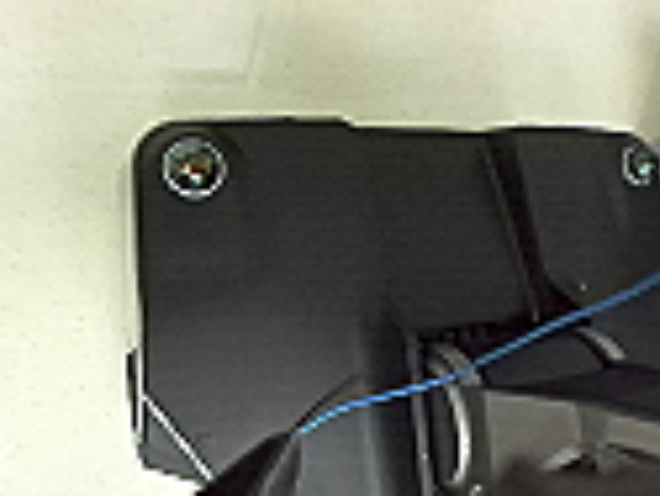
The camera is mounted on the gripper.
[INFO] nearest to cam (the spot at (498, 39)|the spot at (535, 472)): spot at (535, 472)
[INFO] the spot at (425, 393) depth estimate (millimeters): 389
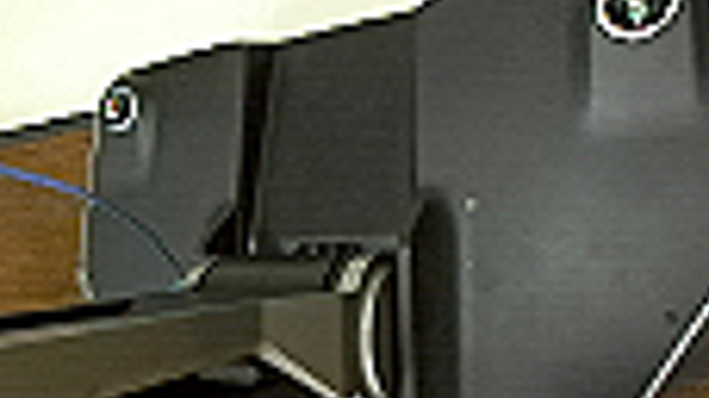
[INFO] nearest to cam (the spot at (401, 52)|the spot at (625, 376)): spot at (625, 376)
[INFO] the spot at (618, 388) depth estimate (millimeters): 387
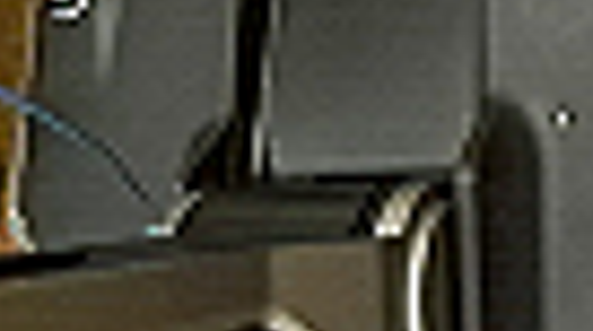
[INFO] nearest to cam (the spot at (344, 47)|the spot at (353, 195)): spot at (353, 195)
[INFO] the spot at (152, 309) depth estimate (millimeters): 284
